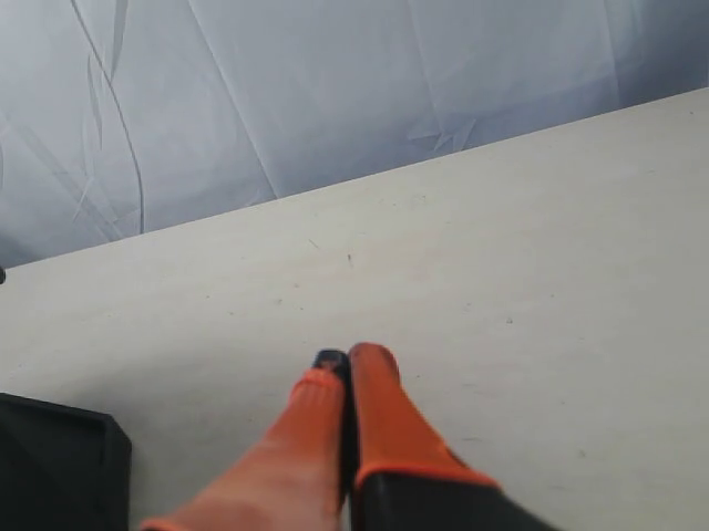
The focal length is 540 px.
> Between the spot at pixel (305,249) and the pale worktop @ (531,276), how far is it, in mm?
About 246 millimetres.
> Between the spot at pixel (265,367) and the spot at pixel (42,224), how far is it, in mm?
About 537 millimetres.
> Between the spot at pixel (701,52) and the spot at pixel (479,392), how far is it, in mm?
About 542 millimetres.
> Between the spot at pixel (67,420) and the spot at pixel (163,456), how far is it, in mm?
About 84 millimetres.
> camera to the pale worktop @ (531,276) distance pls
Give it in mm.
About 441 millimetres.
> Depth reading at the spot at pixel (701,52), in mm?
About 647 millimetres.
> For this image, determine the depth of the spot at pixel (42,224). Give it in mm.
About 801 millimetres.
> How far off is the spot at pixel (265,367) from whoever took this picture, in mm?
About 445 millimetres.
